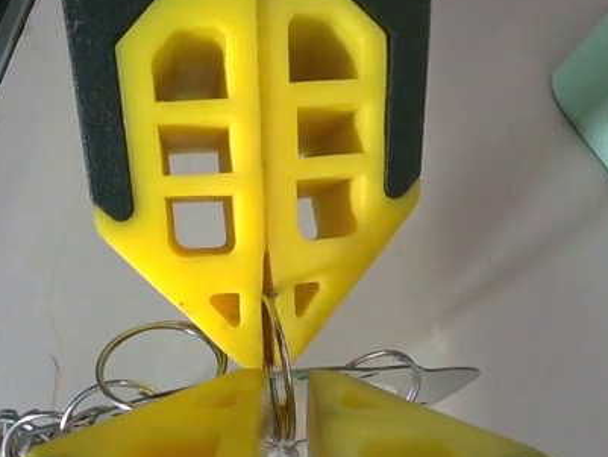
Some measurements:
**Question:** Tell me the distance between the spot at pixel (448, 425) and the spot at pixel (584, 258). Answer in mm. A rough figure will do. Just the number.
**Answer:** 318

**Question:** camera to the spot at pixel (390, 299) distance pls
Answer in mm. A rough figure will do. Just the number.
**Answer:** 311

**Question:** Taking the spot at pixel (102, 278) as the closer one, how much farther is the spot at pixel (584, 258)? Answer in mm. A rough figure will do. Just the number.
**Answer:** 81

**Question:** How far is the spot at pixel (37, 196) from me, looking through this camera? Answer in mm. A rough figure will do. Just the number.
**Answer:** 284

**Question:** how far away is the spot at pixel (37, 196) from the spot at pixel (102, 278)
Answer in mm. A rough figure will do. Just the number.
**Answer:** 54

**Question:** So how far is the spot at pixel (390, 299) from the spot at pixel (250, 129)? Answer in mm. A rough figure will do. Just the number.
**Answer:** 236

